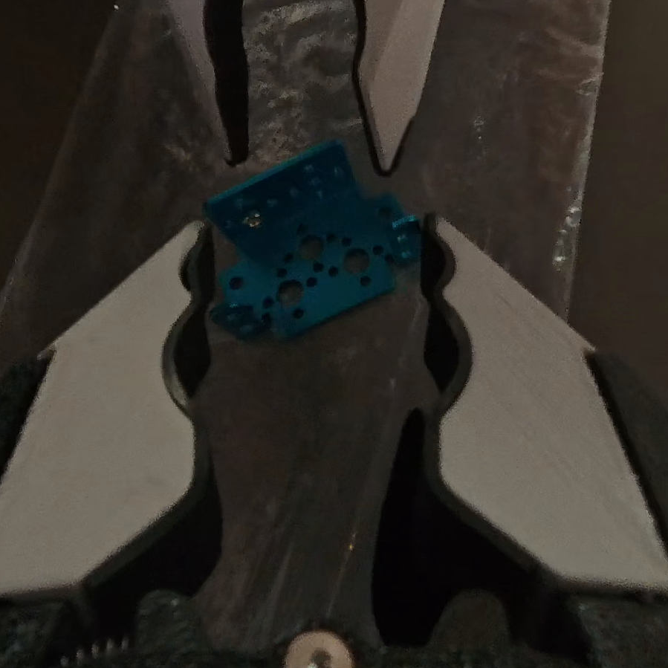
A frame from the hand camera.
d(the bracket at (307,266), the point at (663,318)) ... 3.7 inches
the point at (105,462) distance from lens ... 3.0 inches
direct distance the point at (105,462)–the point at (634,471) ... 2.6 inches
the point at (429,276) distance from the point at (303,335) ... 2.1 inches
the point at (643,241)–the point at (238,91) distance ... 4.6 inches
the point at (634,471) observed depth ... 3.0 inches
